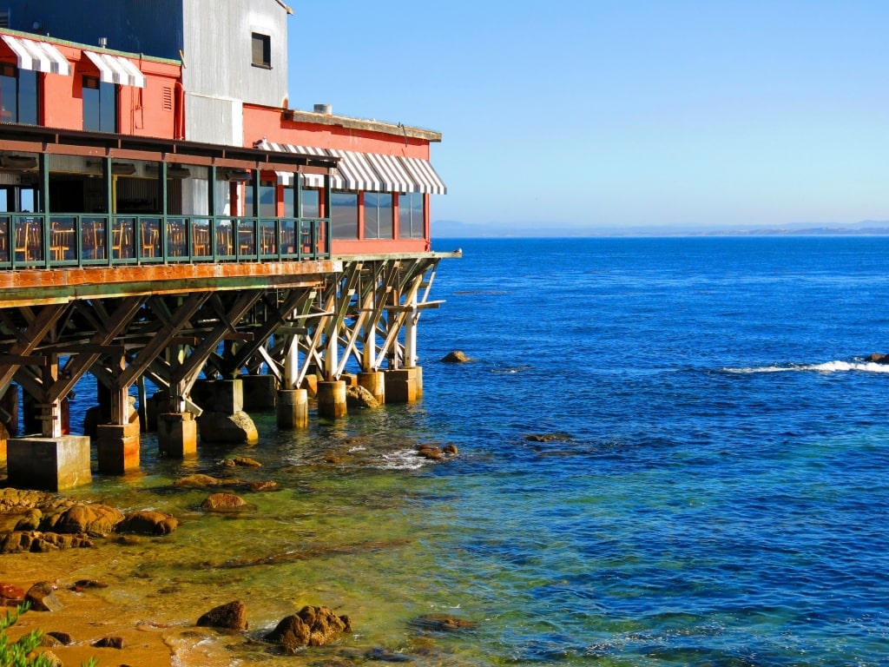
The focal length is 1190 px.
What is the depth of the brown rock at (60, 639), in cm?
1668.8
